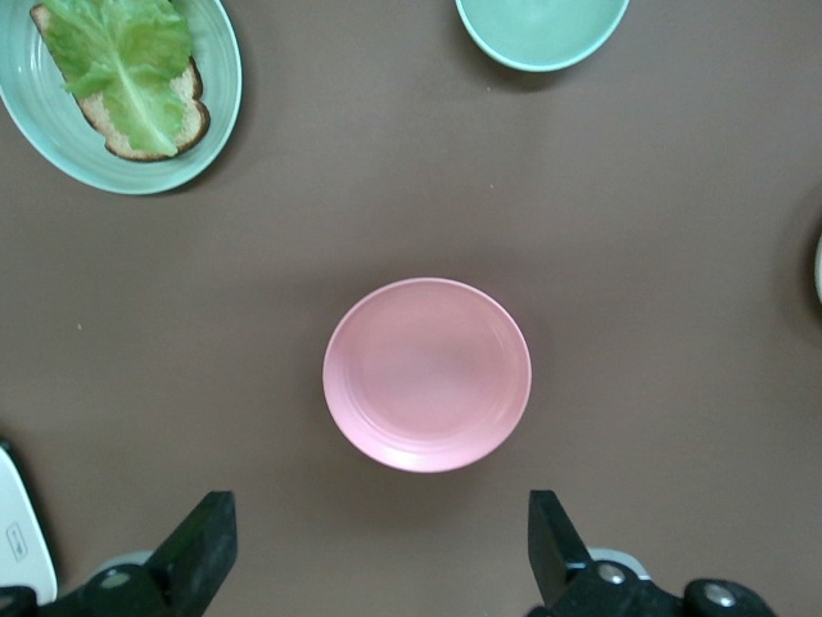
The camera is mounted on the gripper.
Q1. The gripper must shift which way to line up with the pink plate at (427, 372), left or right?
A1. right

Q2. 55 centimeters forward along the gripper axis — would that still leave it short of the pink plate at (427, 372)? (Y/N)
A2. N

